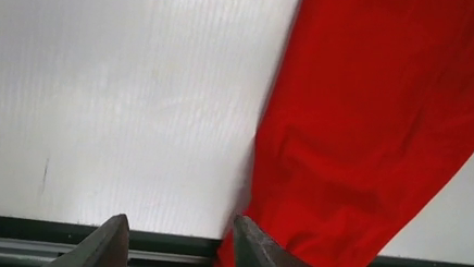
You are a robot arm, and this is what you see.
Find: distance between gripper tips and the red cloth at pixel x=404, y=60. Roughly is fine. 24 cm.
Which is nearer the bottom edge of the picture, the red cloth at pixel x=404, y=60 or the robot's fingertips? The robot's fingertips.
